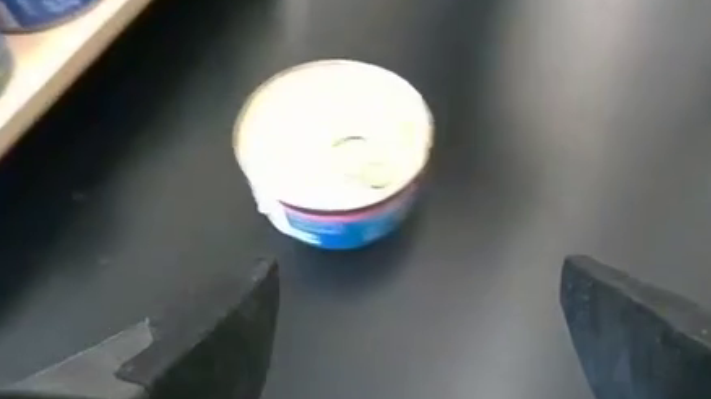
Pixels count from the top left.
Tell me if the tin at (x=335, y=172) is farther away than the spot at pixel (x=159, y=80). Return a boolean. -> False
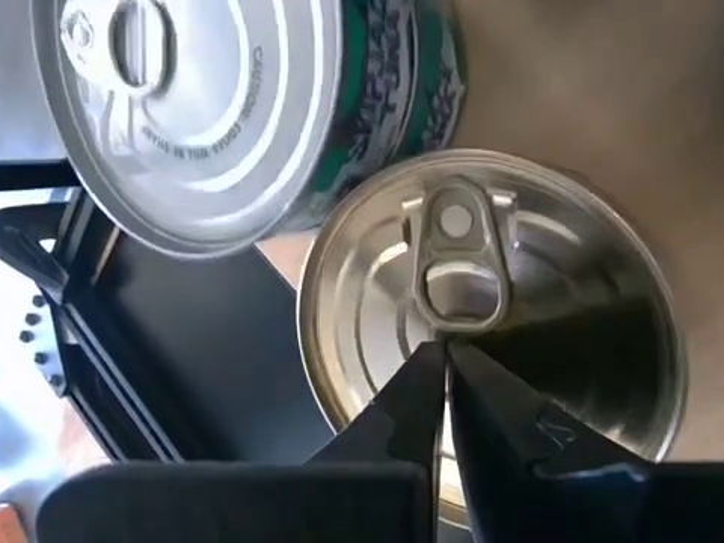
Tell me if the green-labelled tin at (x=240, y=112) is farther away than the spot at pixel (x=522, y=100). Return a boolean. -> False
